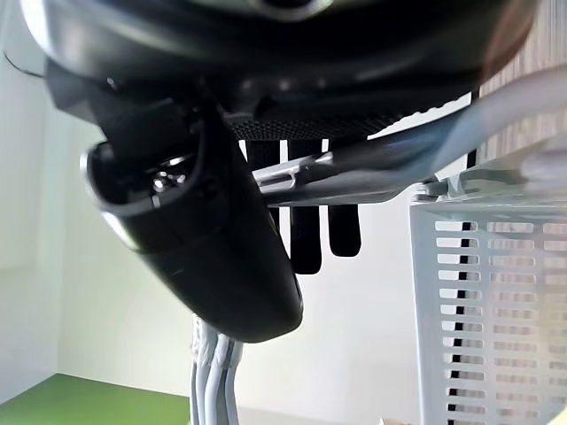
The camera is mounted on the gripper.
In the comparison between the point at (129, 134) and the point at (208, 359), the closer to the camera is the point at (129, 134).
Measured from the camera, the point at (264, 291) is 2.7 inches away.
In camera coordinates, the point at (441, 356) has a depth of 9.3 inches.
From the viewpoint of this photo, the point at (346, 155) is 3.1 inches away.
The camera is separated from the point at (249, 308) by 2.8 inches.
